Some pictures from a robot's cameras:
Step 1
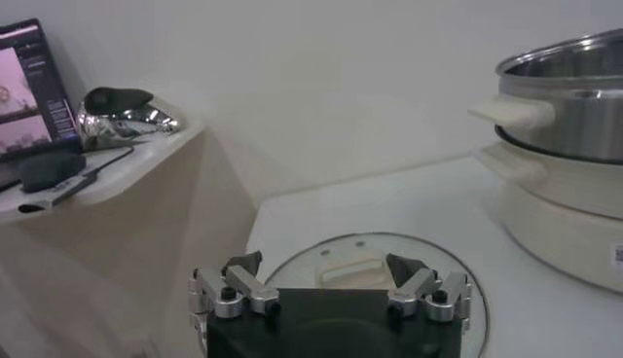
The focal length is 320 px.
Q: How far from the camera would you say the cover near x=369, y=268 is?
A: around 371 mm
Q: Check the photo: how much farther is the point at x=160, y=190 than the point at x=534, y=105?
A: around 432 mm
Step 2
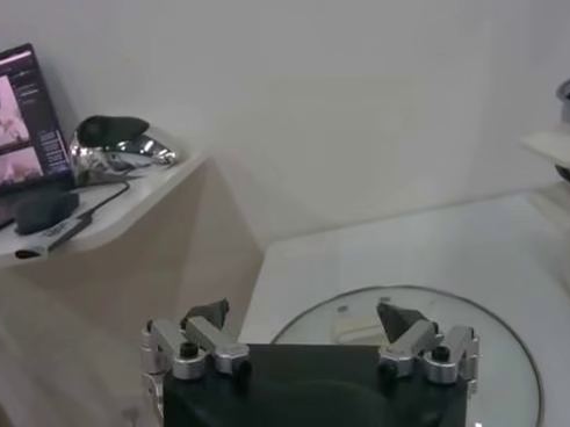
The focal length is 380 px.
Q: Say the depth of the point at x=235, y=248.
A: around 775 mm
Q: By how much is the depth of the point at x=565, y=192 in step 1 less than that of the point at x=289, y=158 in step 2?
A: 379 mm
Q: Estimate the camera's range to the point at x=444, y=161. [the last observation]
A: around 660 mm
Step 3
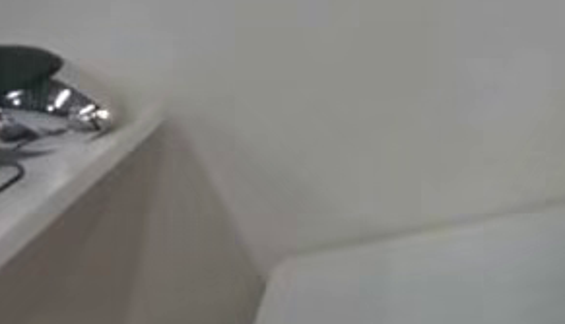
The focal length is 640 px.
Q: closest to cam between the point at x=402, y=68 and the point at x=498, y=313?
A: the point at x=498, y=313
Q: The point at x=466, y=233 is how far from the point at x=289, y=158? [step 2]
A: around 320 mm
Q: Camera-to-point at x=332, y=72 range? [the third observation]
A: around 664 mm
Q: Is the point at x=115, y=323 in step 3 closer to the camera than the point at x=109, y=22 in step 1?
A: no
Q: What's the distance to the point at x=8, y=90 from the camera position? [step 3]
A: around 636 mm
